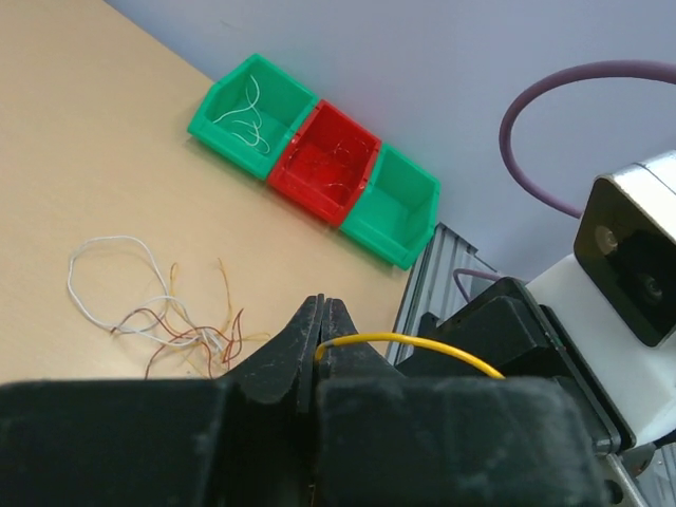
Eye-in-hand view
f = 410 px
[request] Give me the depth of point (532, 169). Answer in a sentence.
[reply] I'd estimate 651 mm.
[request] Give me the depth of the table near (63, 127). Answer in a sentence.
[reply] I'd estimate 477 mm.
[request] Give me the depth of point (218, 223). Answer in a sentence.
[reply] I'd estimate 515 mm.
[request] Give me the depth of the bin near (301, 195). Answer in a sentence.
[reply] I'd estimate 572 mm.
